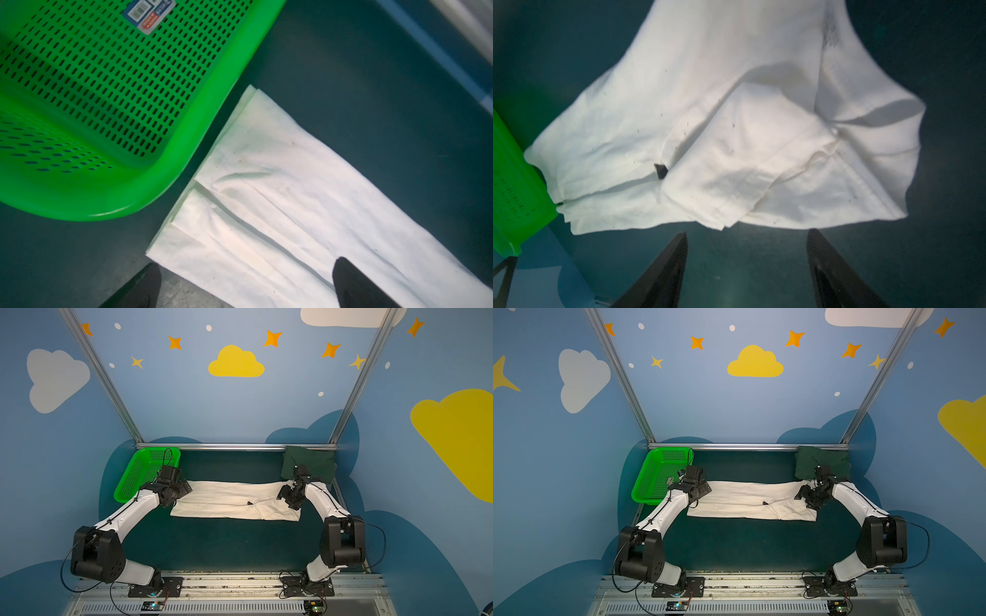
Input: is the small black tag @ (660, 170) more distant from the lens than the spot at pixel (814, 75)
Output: yes
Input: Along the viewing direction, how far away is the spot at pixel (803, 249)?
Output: 193 mm
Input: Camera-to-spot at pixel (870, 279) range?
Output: 175 mm
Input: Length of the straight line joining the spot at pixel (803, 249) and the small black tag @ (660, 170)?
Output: 202 mm
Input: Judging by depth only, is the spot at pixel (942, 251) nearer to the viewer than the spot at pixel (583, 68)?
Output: yes
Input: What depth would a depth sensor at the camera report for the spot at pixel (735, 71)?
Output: 153 mm
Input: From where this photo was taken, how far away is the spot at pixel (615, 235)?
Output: 374 mm
